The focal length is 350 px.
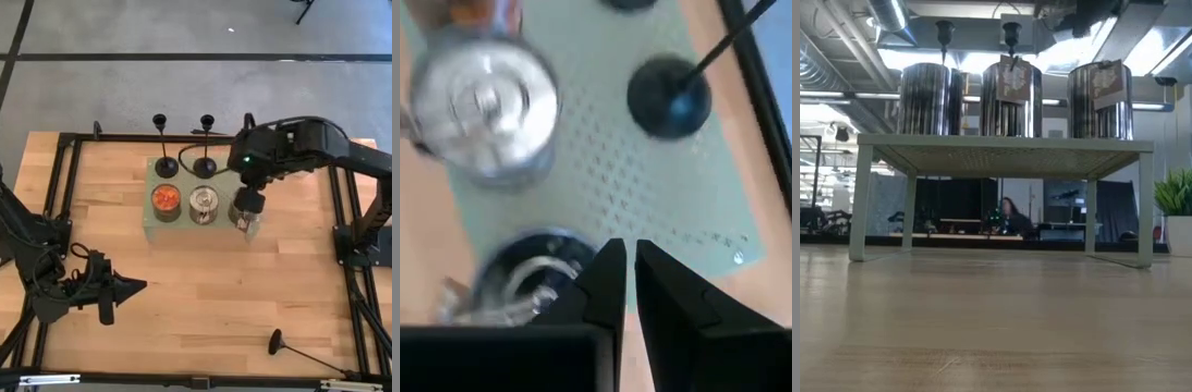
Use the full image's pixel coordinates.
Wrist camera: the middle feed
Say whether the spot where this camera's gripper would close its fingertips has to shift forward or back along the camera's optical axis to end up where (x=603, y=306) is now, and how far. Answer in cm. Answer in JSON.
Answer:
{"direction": "back", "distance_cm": 4.4}

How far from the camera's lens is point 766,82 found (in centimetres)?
43.8

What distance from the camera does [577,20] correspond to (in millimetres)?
278

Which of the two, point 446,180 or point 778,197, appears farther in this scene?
point 778,197

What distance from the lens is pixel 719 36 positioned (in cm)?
44.7

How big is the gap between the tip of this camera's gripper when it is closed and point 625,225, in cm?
16.7

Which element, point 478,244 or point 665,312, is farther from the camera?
point 478,244

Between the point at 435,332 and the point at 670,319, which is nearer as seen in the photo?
the point at 435,332

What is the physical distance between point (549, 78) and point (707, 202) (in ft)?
0.55

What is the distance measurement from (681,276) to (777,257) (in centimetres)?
42.4

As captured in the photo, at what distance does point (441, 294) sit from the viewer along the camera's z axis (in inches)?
14.85

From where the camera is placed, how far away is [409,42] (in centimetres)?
38.6

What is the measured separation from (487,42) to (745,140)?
359 mm

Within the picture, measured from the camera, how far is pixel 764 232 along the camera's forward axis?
0.44m

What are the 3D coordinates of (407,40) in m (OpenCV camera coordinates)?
(-0.207, -0.170, 0.386)

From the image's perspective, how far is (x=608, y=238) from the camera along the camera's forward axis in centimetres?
27.3

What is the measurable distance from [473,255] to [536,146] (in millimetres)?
243

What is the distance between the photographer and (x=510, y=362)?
3.5 centimetres

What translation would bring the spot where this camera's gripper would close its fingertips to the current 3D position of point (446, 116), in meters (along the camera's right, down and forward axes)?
(-0.087, -0.057, 0.068)

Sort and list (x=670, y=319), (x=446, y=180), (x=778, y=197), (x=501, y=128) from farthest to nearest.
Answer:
(x=778, y=197) > (x=446, y=180) > (x=501, y=128) > (x=670, y=319)

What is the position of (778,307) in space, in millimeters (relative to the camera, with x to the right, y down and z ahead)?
(229, 140, 438)

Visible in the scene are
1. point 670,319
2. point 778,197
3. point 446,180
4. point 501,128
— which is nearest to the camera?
point 670,319

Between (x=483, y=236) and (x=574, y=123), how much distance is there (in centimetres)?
18.5

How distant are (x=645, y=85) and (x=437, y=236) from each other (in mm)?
268

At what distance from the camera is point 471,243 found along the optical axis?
38.5 centimetres

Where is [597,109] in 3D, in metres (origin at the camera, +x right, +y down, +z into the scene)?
(0.001, -0.068, 0.278)

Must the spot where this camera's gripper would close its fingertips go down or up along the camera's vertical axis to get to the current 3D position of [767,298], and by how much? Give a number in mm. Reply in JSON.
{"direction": "down", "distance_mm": 110}
